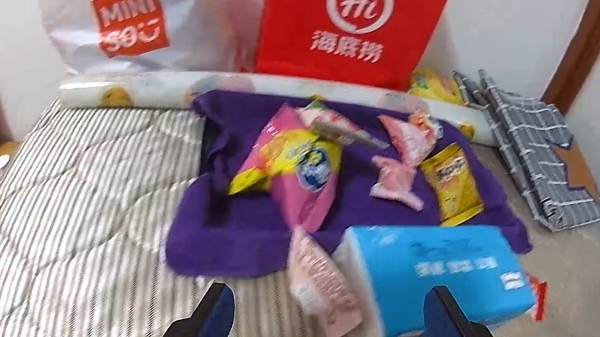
**Question:** Suppose a cable pulls the pale pink packet located at (321, 288) and the yellow packet located at (446, 171) toward the lens at the same speed. Does the pale pink packet located at (321, 288) arrive first?
A) no
B) yes
**Answer:** B) yes

**Question:** If the pale pink packet located at (321, 288) were moved to the other side of the yellow packet located at (446, 171), which way would it travel in the picture, left or right?
A) left
B) right
**Answer:** B) right

**Question:** If a tool must reach the yellow packet located at (446, 171) from the side not facing the pale pink packet located at (321, 288), is that left or right, from the camera's view?
A) left
B) right
**Answer:** B) right

**Question:** To make 'the pale pink packet located at (321, 288) is ___ the camera than the yellow packet located at (446, 171)' false, which would you put in the blank, farther from or closer to?
A) closer to
B) farther from
**Answer:** B) farther from

